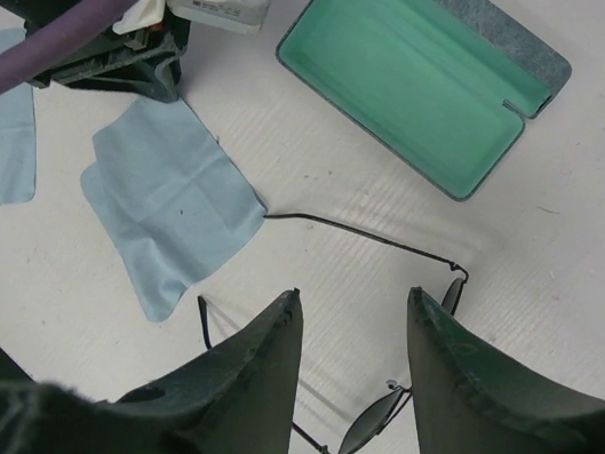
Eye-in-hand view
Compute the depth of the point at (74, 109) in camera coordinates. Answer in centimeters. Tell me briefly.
Roughly 39.4 cm.
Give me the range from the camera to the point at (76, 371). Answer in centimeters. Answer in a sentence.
The camera is 39.5 cm from the point at (76, 371).
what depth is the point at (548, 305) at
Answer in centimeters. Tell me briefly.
30.4 cm, roughly.
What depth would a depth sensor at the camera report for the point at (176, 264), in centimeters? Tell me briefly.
Roughly 37.0 cm.
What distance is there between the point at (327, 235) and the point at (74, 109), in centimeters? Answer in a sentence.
That's roughly 21.6 cm.
